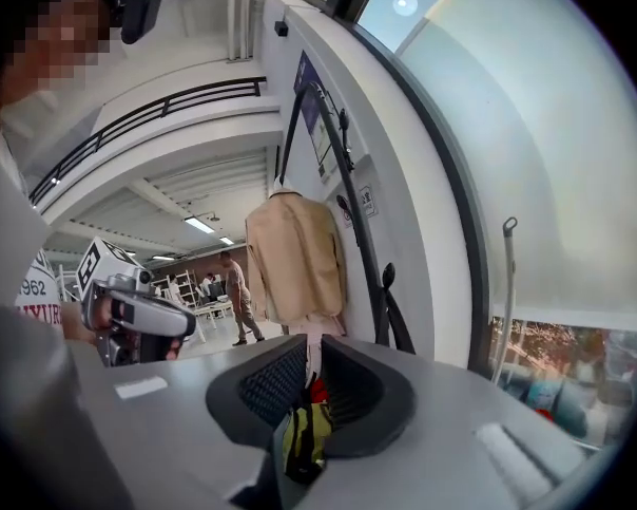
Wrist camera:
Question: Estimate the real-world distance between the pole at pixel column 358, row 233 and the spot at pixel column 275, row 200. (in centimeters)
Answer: ~73.2 cm

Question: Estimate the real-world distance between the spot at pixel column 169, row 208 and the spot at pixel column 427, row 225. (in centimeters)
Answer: ~354.1 cm

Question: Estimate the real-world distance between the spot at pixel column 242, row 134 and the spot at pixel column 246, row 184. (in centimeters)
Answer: ~154.3 cm

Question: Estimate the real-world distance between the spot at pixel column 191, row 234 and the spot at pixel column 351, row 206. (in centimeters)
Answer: ~563.8 cm

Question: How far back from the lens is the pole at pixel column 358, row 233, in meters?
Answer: ~0.284 m

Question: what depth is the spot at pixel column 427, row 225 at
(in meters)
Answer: ~0.393 m

